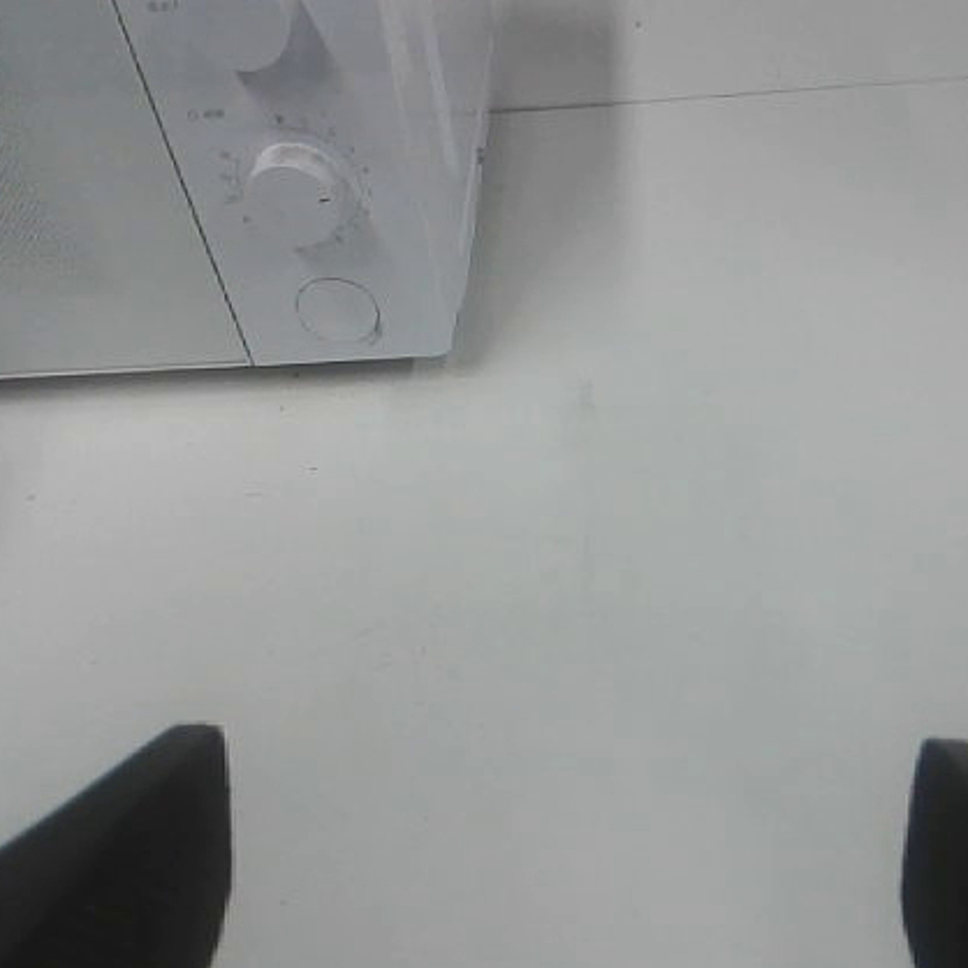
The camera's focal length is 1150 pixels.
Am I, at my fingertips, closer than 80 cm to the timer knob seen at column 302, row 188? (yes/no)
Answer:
yes
